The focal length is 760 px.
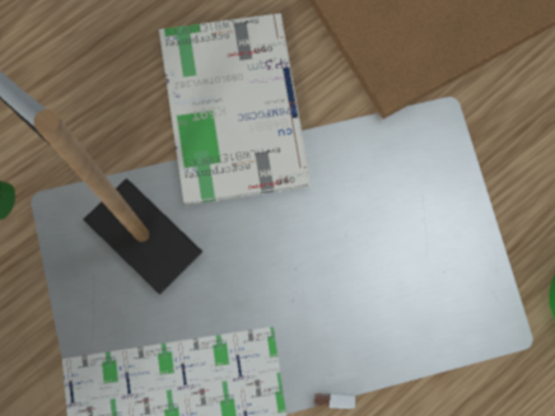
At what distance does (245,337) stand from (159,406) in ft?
0.35

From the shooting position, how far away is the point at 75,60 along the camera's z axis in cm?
82.9

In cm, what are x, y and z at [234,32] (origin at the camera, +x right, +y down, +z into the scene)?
(-4.5, -18.7, 82.4)

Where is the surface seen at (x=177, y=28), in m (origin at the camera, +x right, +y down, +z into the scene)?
(-0.106, -0.191, 0.824)

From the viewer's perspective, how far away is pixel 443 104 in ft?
2.71

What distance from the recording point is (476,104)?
825 mm

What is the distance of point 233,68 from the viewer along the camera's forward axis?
32.08 inches

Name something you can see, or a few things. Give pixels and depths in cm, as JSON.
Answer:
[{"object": "plug", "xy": [335, 400], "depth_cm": 74.1}, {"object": "book", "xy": [233, 110], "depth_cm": 80.4}, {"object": "box", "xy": [430, 0], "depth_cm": 82.9}]

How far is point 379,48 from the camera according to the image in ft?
2.68

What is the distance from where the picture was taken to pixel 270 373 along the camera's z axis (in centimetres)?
75.9

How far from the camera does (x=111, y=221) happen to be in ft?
2.54

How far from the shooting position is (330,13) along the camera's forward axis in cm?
82.4
